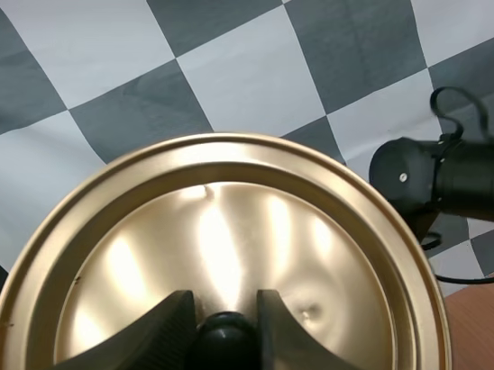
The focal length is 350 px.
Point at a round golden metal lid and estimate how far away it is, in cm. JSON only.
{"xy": [224, 216], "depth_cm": 15.0}
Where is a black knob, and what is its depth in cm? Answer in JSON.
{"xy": [223, 360], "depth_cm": 10.8}
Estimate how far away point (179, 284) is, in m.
0.144
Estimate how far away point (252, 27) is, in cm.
46.2
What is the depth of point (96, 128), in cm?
47.9
